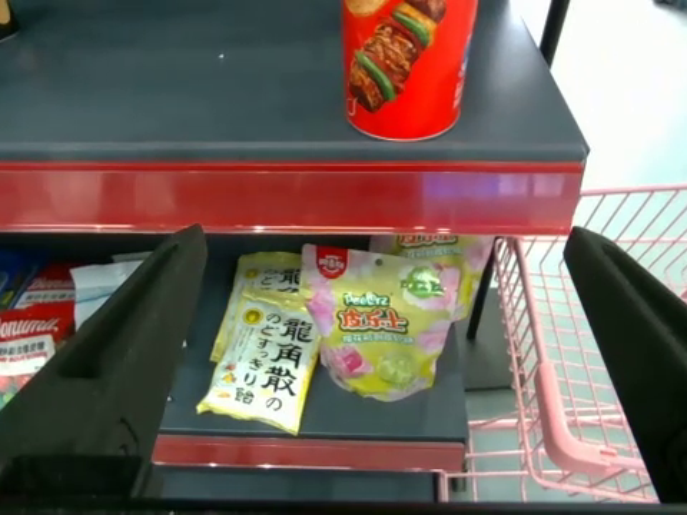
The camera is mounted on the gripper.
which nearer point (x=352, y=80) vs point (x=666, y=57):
point (x=352, y=80)
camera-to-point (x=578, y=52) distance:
2.395 metres
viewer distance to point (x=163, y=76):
0.317 metres
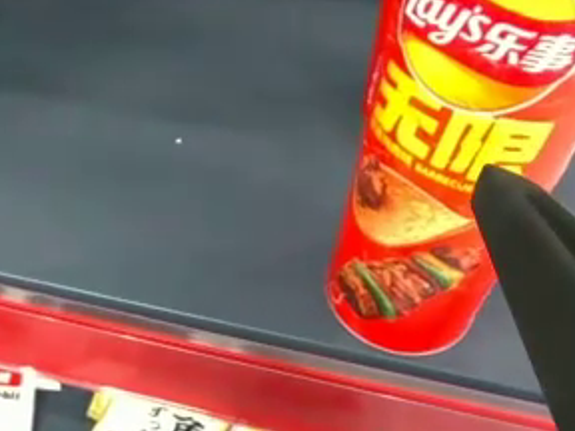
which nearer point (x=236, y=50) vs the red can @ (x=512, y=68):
the red can @ (x=512, y=68)
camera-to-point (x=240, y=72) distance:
0.421 metres
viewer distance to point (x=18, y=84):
0.394 metres
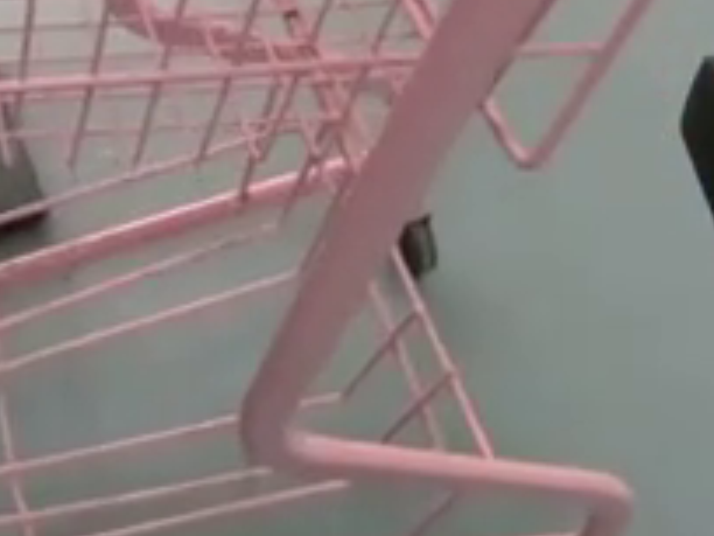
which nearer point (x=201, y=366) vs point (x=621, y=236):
point (x=201, y=366)
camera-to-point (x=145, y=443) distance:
1.014 metres
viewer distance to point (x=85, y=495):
0.988 metres
